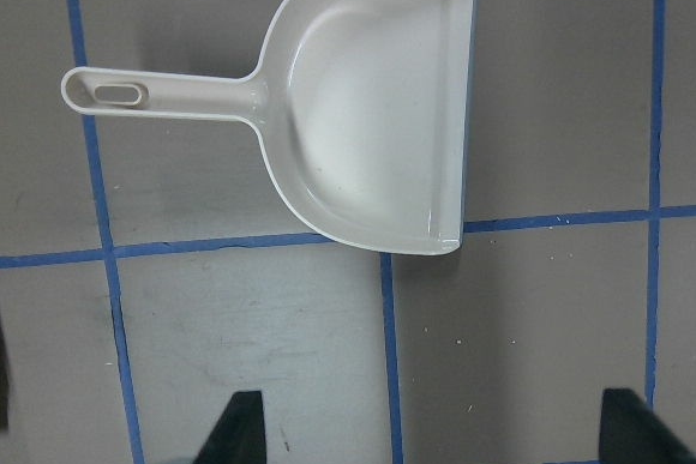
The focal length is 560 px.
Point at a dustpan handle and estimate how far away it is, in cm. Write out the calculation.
Pixel: (93, 91)
Endpoints: (161, 117), (164, 73)
Span in the image = √((164 - 161)² + (117 - 73)²) = 44 px
Real span ≈ 3.0 cm
Distance from the camera = focal length × real span / span in the image = 560 × 3.0 / 44 = 38.2 cm
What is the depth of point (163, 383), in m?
0.51
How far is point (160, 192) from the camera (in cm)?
48.0
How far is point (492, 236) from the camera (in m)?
0.50
